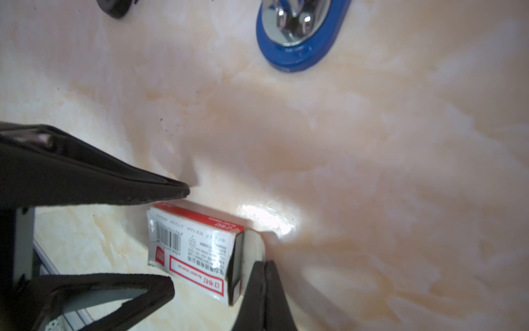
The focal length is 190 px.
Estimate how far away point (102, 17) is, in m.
0.147
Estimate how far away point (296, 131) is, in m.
0.089
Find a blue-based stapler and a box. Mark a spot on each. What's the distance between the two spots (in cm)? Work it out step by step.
Blue-based stapler: pixel (298, 25), depth ≈ 7.5 cm
Box: pixel (195, 243), depth ≈ 9.9 cm
Offset across the image ≈ 10.5 cm
Depth offset = 9.9 - 7.5 = 2.4 cm
Straight-line distance = sqrt(offset across the image^2 + depth offset^2) = sqrt(10.5^2 + 2.4^2) = 10.8 cm
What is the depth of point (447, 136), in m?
0.066
